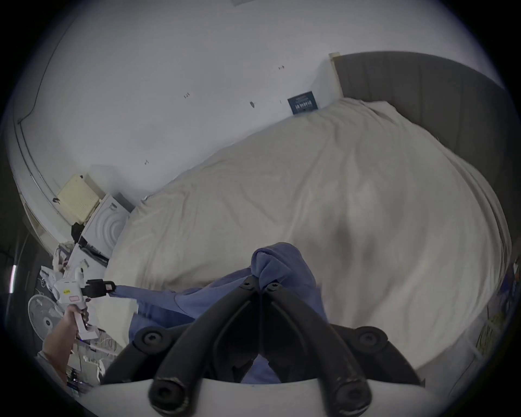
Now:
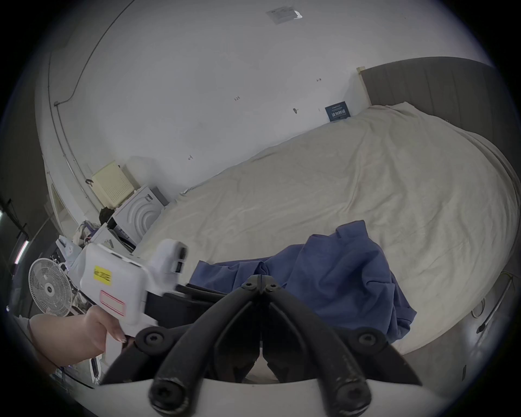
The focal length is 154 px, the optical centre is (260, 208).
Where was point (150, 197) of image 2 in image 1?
[114, 205]
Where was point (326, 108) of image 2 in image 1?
[289, 100]
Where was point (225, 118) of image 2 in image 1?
[177, 118]
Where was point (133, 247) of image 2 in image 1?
[107, 260]
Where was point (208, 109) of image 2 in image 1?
[158, 109]
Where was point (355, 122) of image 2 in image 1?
[319, 121]
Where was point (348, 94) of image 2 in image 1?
[316, 83]
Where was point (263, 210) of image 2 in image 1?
[199, 252]
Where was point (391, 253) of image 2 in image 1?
hidden
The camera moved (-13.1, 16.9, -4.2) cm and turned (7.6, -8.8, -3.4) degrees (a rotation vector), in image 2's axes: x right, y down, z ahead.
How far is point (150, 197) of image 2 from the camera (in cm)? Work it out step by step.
Same point in image 1: (114, 205)
Lens distortion: too large to triangulate
Estimated depth ≈ 134.6 cm
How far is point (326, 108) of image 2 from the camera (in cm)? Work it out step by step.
Same point in image 1: (289, 100)
Lens distortion: too large to triangulate
Estimated depth ≈ 92.4 cm
